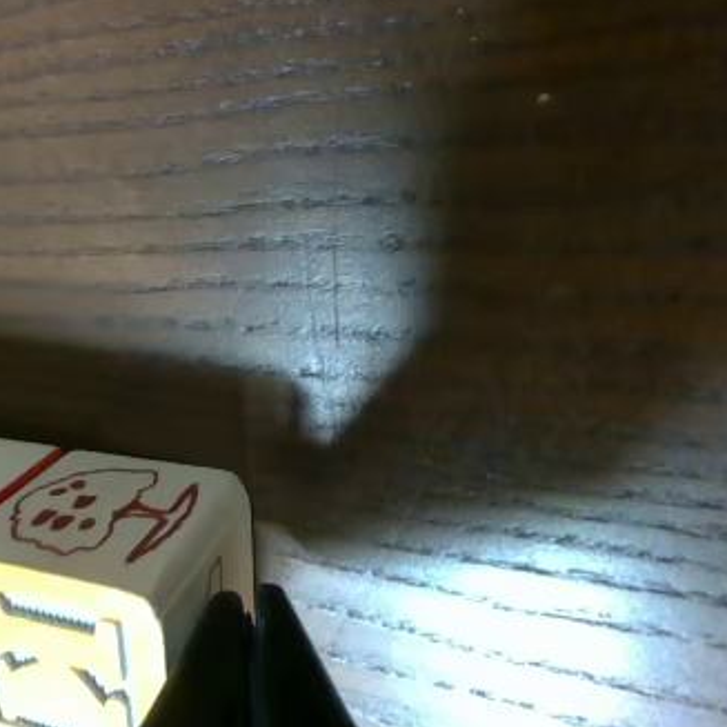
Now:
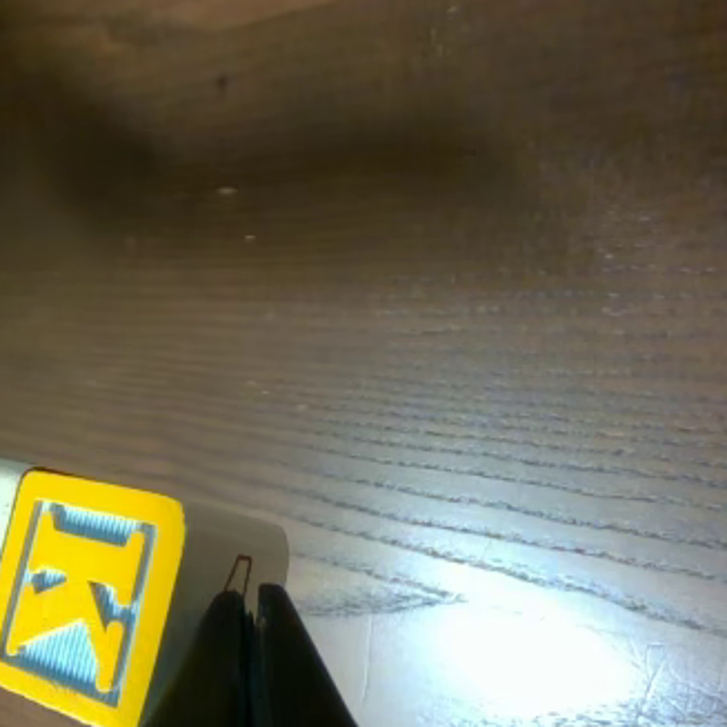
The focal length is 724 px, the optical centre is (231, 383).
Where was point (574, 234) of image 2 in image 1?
[454, 43]
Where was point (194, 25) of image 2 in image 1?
out of view
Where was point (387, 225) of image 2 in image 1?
[38, 49]
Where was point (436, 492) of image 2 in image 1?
hidden
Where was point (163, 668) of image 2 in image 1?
on the gripper
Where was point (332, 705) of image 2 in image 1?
on the gripper
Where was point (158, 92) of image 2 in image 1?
out of view
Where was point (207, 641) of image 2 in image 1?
on the gripper
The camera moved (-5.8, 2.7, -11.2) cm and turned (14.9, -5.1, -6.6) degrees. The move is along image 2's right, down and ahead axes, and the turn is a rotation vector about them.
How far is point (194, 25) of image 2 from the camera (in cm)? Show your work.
In image 1: out of view, so can't triangulate
Depth ≈ 23.7 cm
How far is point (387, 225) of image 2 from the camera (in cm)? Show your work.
In image 1: (38, 49)
Lens distortion: small
With the camera's turn undone = (38, 49) rotated by (-14.9, 5.1, 6.6) degrees = (144, 246)
Disparity in x = 144 - 387 = -243 px
Pixels from centre = 144 - 231 = -87 px
Depth = (focal length × move right - pixels from centre × move ahead) / disparity = (724 × (-5.8) - (-87) × (-11.2)) / (-243) = (-4199.2 - 974.4) / (-243) = -5173.6 / (-243) = 21.3 cm
